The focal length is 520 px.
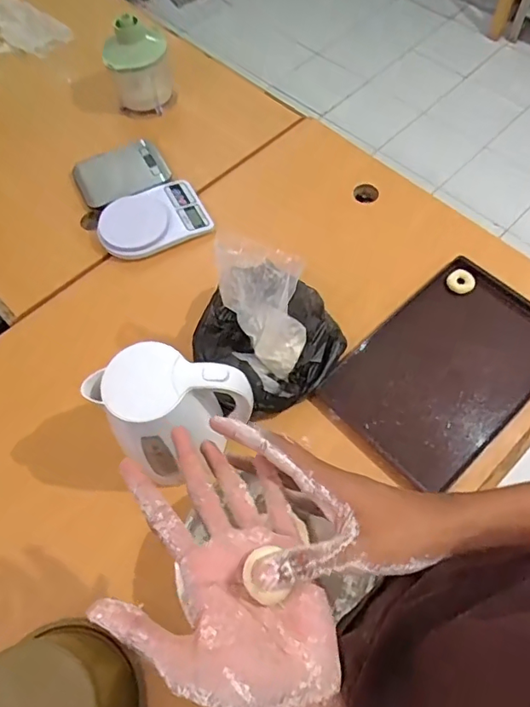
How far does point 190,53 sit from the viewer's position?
1119mm

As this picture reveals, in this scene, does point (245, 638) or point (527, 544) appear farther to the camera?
point (527, 544)

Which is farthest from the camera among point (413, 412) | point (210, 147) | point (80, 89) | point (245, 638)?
point (80, 89)

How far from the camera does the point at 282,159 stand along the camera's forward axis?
0.99 metres

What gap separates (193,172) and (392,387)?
2.028ft

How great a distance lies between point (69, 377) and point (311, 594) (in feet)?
2.12

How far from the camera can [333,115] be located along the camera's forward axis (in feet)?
6.93

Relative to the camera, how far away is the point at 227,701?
28.0cm

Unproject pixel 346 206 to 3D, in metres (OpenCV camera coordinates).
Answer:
(0.156, -0.283, 0.995)

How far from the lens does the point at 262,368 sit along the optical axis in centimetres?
81.8

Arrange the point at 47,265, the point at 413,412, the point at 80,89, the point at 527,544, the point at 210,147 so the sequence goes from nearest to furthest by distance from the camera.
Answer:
the point at 527,544 → the point at 413,412 → the point at 47,265 → the point at 210,147 → the point at 80,89

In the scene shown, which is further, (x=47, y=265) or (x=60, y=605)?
(x=47, y=265)

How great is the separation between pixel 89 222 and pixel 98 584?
634mm

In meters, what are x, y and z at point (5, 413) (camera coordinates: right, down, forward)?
(-0.409, 0.095, 0.816)

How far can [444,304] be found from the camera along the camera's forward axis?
0.89 m

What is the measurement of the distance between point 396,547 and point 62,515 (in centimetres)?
58.7

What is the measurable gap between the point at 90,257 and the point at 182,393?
46.4 cm

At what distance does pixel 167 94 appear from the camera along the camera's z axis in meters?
1.08

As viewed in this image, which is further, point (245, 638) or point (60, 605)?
point (60, 605)

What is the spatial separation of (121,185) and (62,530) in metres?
0.65

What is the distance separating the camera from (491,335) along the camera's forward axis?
869 mm

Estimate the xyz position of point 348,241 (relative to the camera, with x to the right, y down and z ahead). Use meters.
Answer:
(0.165, -0.221, 1.020)

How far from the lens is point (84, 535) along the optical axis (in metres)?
0.74
